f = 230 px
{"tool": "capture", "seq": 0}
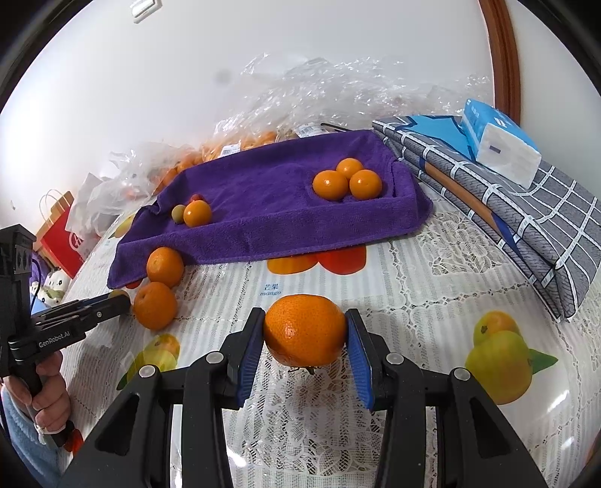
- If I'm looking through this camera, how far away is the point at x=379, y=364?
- The point at x=379, y=364 sits 7.3cm from the camera.
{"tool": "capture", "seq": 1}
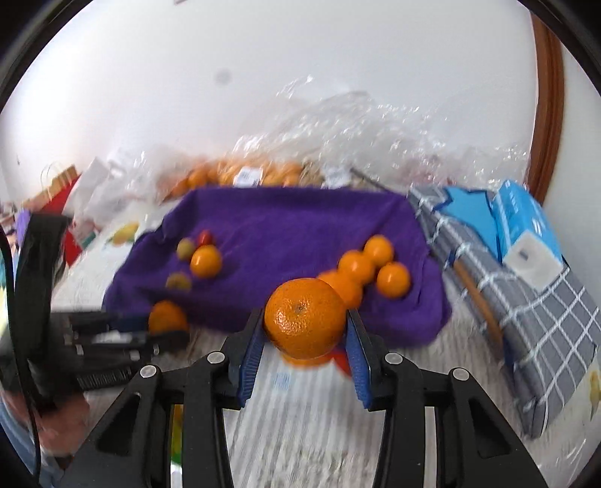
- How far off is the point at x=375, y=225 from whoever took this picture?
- The camera is separated from the point at x=375, y=225 by 27.7cm.
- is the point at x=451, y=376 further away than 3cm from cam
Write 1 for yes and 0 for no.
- 1
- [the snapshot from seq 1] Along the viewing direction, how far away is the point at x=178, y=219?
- The point at x=178, y=219 appears at a camera distance of 29.7cm.
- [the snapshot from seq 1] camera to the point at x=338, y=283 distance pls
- The picture puts the point at x=338, y=283 at a depth of 18.4cm.
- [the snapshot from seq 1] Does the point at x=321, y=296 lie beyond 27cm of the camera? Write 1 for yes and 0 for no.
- 0
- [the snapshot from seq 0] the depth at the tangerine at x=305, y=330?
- From the look of it, the tangerine at x=305, y=330 is 9.9cm from the camera.
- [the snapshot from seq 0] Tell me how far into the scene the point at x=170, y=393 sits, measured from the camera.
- The distance from the camera to the point at x=170, y=393 comes out to 6.1cm.
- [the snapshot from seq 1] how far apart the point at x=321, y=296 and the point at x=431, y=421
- As the crow flies, the point at x=321, y=296 to the point at x=431, y=421 is 13.6cm.
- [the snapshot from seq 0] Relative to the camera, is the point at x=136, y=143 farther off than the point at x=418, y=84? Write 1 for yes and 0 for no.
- 1
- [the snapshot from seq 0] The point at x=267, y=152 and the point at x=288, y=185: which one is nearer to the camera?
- Comparing how far the point at x=267, y=152 and the point at x=288, y=185 are from the camera, the nearer is the point at x=288, y=185.
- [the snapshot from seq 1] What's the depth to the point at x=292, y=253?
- The point at x=292, y=253 appears at a camera distance of 26.3cm.
